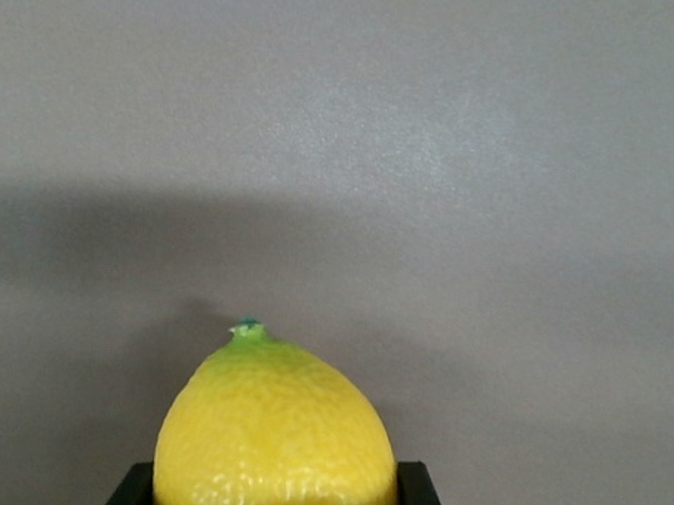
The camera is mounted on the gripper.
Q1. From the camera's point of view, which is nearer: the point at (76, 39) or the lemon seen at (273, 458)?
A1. lemon seen at (273, 458)

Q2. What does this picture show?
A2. A yellow lemon with a green tip sits at the bottom of the view between two black gripper fingers, against a plain grey surface.

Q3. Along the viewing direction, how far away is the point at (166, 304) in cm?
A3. 18.5

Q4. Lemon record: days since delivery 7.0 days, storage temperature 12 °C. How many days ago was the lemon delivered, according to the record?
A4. The record says the lemon was delivered 7.0 days ago.

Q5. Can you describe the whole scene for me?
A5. A plain grey surface fills most of the view, with soft shadows across it and a faint sheen toward the upper right. At the bottom edge is a bumpy, shiny yellow lemon that turns green at its stem end. Dark gripper fingers show on either side of it.

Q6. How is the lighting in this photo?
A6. The lighting is fairly dim and uneven, with a soft bright patch on the grey surface and blurry shadows.

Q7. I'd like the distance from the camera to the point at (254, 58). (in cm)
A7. 18.0

